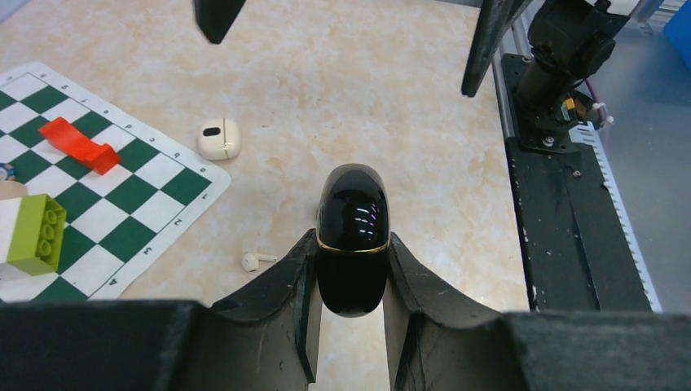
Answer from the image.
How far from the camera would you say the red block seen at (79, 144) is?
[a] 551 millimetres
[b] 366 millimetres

[b] 366 millimetres

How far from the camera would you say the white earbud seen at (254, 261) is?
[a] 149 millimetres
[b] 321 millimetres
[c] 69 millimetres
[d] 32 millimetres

[b] 321 millimetres

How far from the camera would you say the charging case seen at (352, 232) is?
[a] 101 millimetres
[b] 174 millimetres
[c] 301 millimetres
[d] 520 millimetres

[a] 101 millimetres

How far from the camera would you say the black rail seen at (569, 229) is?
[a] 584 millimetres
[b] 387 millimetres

[b] 387 millimetres

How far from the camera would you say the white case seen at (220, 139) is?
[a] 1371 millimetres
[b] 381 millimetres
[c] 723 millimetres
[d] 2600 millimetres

[b] 381 millimetres

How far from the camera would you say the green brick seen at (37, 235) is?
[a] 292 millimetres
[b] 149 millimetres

[a] 292 millimetres

